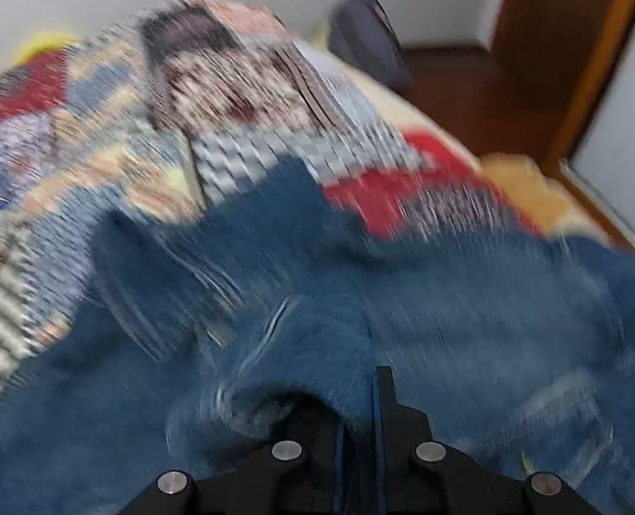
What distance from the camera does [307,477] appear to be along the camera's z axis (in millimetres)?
69

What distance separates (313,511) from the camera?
61 mm

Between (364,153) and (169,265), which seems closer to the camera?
(169,265)

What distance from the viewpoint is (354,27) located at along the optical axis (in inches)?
49.40

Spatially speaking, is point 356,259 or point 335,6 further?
point 335,6

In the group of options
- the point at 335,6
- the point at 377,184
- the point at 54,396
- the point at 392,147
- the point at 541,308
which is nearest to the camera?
the point at 54,396

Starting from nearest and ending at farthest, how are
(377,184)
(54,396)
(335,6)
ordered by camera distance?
(54,396), (377,184), (335,6)

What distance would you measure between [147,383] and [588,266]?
0.331 m

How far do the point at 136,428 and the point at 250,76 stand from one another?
44.3 cm

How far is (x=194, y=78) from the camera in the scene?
1.405 ft

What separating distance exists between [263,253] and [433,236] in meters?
0.132

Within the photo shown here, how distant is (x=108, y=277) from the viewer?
0.200 meters

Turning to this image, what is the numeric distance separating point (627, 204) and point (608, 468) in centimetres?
109.3

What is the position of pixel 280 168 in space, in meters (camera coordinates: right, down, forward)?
(-0.028, -0.065, 0.267)

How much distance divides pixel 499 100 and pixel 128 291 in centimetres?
174.5

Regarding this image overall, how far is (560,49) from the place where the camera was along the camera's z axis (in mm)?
1306

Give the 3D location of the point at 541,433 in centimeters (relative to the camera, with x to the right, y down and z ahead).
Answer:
(12.8, 10.2, 16.9)

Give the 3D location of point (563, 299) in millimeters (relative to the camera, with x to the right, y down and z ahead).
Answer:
(177, 28, 225)

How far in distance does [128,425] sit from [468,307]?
0.750 ft

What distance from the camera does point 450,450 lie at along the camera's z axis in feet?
0.231

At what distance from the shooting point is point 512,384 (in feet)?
0.637

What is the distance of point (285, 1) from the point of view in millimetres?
1235

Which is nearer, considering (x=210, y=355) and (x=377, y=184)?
(x=210, y=355)
